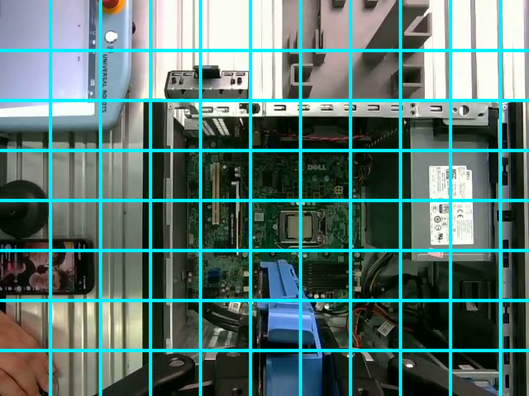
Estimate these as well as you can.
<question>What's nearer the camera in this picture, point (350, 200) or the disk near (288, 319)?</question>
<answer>disk near (288, 319)</answer>
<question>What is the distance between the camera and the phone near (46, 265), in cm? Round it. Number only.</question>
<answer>46</answer>
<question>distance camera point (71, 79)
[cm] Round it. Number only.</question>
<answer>44</answer>
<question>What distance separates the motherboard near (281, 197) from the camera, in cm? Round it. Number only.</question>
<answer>46</answer>
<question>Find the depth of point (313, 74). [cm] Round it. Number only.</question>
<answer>47</answer>
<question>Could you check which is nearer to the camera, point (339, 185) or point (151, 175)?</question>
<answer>point (151, 175)</answer>
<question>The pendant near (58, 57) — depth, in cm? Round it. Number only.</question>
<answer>44</answer>
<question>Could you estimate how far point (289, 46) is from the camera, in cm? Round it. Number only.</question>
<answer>46</answer>
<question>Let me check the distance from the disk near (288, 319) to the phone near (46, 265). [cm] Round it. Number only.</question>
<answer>47</answer>
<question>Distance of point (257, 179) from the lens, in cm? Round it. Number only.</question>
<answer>46</answer>
